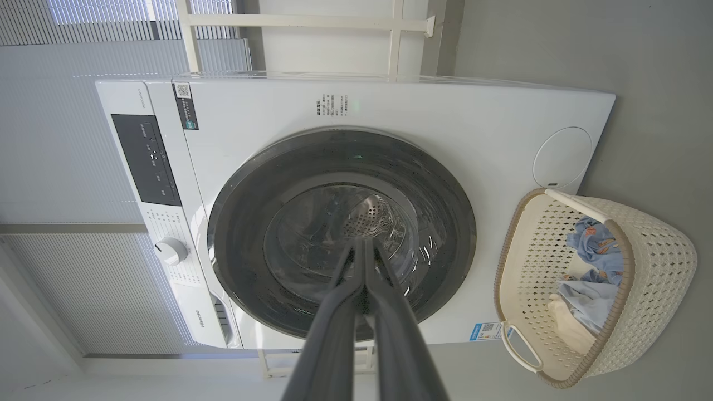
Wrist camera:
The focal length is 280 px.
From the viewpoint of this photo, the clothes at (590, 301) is 406 mm away.
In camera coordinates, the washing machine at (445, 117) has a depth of 416 mm.
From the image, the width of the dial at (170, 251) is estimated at 54 mm.
